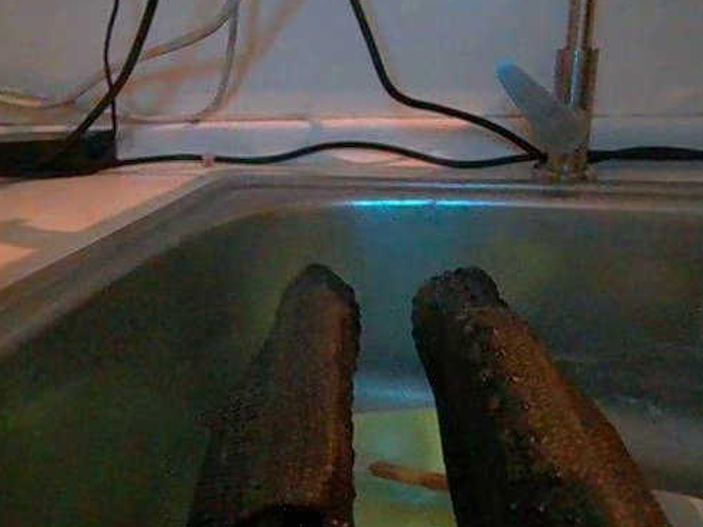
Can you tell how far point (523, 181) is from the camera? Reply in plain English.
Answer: In camera coordinates, point (523, 181) has a depth of 399 mm.
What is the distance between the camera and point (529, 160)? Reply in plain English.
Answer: Relative to the camera, point (529, 160) sits at a depth of 437 mm.
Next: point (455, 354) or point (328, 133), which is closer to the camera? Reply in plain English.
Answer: Comparing how far point (455, 354) and point (328, 133) are from the camera, the nearer is point (455, 354).
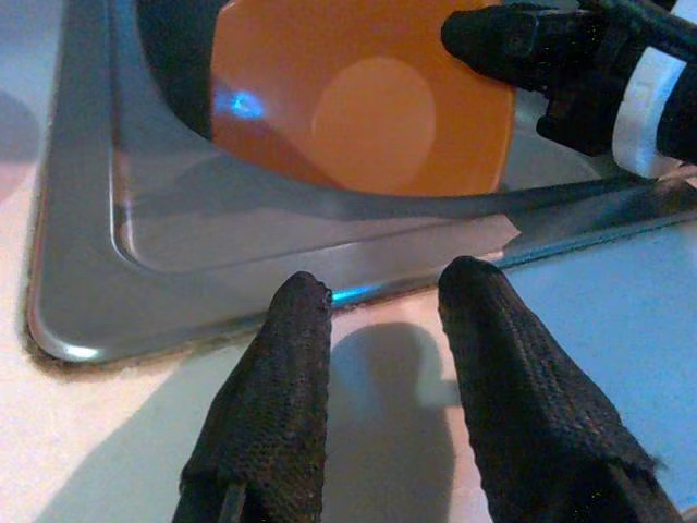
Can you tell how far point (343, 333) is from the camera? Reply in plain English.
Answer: In camera coordinates, point (343, 333) has a depth of 116 mm.
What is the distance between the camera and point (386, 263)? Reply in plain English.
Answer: Relative to the camera, point (386, 263) sits at a depth of 130 mm.
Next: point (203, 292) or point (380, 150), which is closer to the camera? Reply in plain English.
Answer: Comparing how far point (203, 292) and point (380, 150) are from the camera, the nearer is point (203, 292).
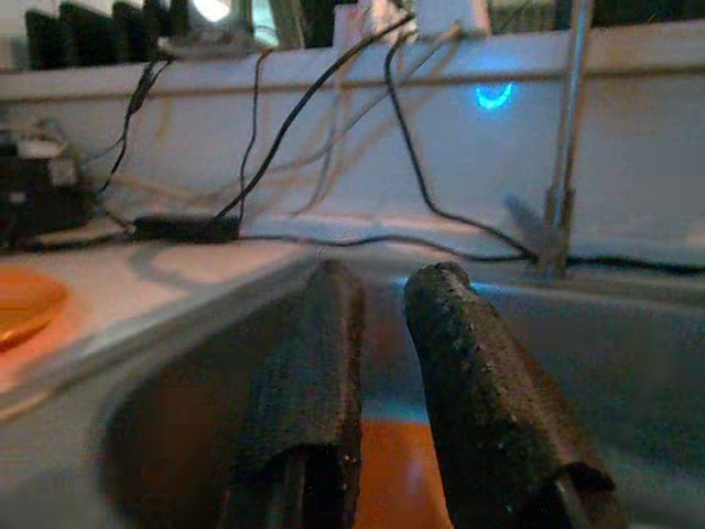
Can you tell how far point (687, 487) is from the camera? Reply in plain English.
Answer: In camera coordinates, point (687, 487) has a depth of 363 mm.
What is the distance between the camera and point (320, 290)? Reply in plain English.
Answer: Relative to the camera, point (320, 290) sits at a depth of 88 mm.
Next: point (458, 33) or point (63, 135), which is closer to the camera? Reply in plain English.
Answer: Comparing how far point (458, 33) and point (63, 135) are from the camera, the nearer is point (458, 33).
